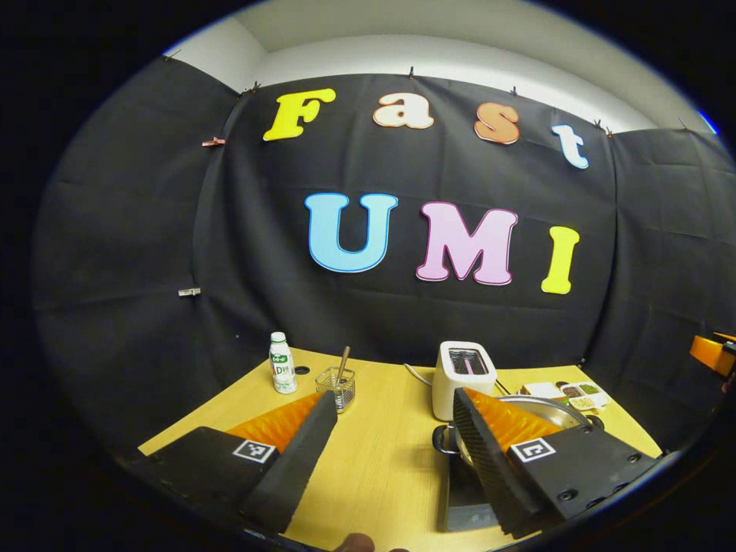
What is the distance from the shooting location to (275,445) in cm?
7.8

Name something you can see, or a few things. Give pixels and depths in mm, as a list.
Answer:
- table (379, 460): 360 mm

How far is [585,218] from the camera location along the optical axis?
0.709 metres

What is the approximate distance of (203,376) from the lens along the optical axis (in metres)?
0.829

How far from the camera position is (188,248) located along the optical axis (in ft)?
2.849

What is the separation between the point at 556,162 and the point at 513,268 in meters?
0.603

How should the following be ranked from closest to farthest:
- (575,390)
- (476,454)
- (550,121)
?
(476,454), (575,390), (550,121)

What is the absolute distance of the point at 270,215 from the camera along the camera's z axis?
0.924m

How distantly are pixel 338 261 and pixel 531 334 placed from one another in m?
0.827

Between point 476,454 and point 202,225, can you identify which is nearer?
point 476,454

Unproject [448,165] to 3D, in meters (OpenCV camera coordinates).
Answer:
(0.298, -0.487, 0.818)

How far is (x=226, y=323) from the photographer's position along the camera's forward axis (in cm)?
94.5

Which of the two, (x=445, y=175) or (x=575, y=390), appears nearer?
(x=575, y=390)

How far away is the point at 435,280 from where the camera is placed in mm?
858

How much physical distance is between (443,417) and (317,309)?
25.02 inches

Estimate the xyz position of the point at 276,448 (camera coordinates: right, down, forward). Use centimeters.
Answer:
(-4.0, 7.9, 7.1)

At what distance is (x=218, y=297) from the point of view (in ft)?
3.037

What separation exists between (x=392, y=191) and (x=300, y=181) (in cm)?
37.3
